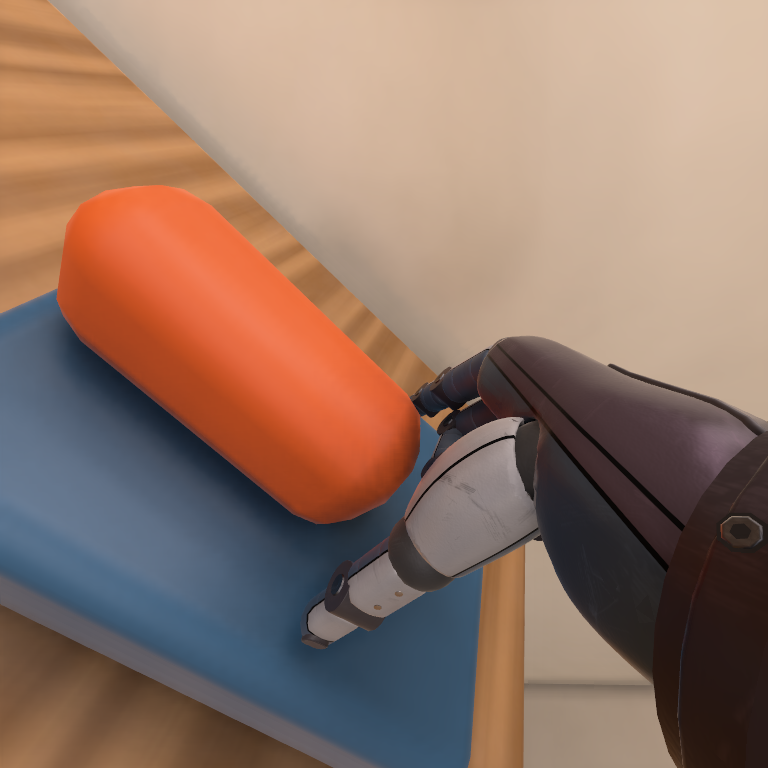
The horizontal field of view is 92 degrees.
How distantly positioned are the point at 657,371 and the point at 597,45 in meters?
0.316

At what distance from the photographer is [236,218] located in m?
0.350

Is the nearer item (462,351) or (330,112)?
(330,112)

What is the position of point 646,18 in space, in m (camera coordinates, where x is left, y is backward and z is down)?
(-0.193, -0.272, -0.269)

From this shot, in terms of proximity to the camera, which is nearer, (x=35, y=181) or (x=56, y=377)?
(x=56, y=377)

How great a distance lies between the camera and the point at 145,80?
402 mm

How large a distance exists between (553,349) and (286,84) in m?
0.418

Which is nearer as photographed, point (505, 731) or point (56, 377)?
point (56, 377)

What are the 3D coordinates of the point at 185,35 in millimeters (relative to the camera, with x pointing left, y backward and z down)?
(196, -366, -345)

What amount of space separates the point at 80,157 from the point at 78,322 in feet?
0.846

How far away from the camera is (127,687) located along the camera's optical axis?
157 millimetres

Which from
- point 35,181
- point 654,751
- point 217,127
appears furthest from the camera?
point 654,751

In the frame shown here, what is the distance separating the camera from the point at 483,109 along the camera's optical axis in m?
0.330

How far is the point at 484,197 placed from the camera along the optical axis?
0.370 metres

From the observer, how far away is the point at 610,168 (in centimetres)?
32.8

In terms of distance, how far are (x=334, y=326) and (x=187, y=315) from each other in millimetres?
45

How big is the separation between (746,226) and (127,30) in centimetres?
62.4

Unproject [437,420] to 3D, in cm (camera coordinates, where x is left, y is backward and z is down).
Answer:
(-5.8, -39.8, 3.9)

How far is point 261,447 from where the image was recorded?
114 mm

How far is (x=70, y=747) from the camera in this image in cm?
14.0

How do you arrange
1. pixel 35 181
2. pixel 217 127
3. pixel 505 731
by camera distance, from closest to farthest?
pixel 35 181, pixel 505 731, pixel 217 127

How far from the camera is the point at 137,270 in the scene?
0.316 ft

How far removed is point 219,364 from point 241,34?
0.421m
